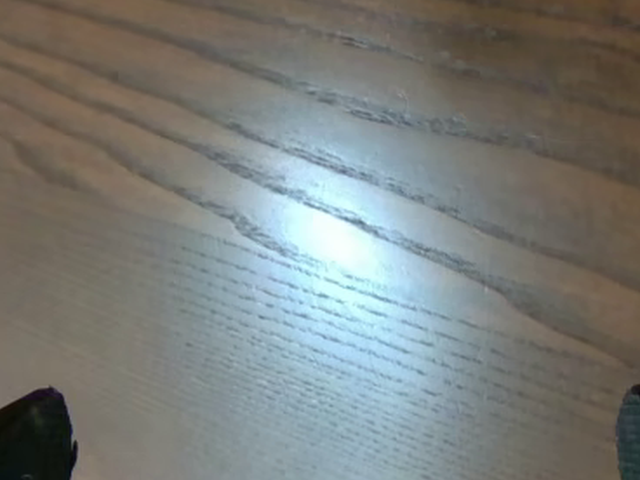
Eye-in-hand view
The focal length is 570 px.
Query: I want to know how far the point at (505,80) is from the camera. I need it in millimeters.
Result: 129 millimeters.
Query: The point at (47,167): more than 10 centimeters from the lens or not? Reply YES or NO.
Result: YES.
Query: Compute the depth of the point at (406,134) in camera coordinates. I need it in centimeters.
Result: 14.5 centimeters.
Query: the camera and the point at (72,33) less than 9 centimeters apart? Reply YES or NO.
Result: NO.
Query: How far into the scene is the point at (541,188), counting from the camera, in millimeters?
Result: 137 millimeters.
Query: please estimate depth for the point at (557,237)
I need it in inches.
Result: 5.5 inches.
